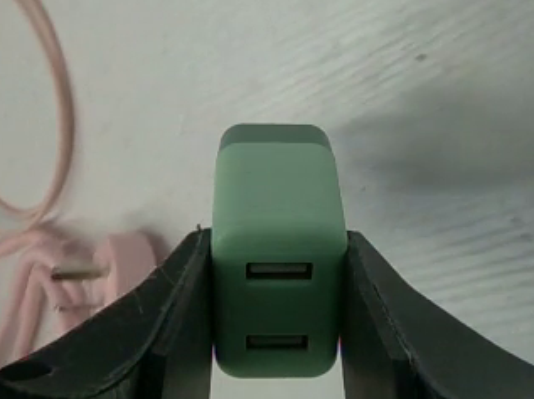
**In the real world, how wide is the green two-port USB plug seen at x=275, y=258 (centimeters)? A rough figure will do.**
3 centimeters

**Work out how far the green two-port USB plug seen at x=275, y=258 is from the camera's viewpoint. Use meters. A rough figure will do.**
0.13 meters

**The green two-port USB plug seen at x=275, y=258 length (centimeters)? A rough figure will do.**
5 centimeters

